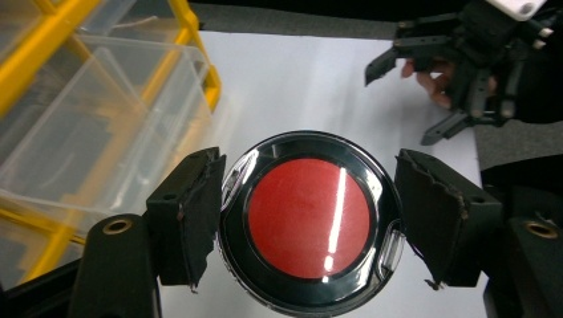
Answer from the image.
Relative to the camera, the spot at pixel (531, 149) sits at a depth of 106.7cm.
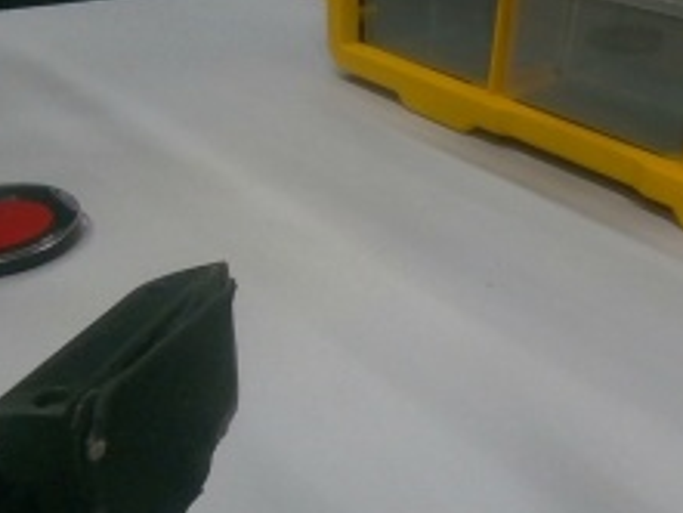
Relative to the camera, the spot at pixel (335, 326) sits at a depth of 24.6cm.
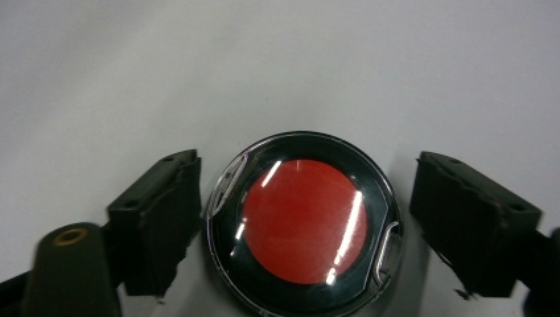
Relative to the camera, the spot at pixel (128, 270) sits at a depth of 6.3cm.
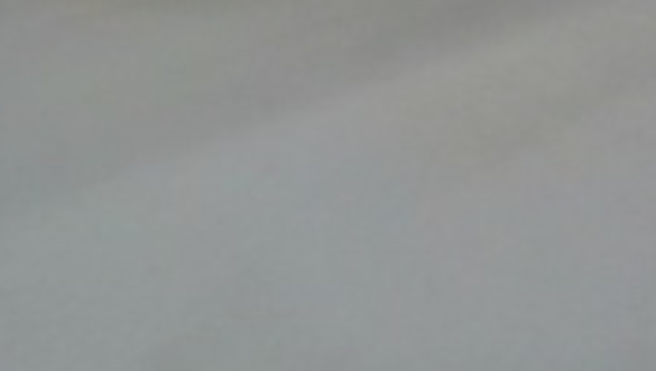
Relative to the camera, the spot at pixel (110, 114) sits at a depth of 24.1cm.
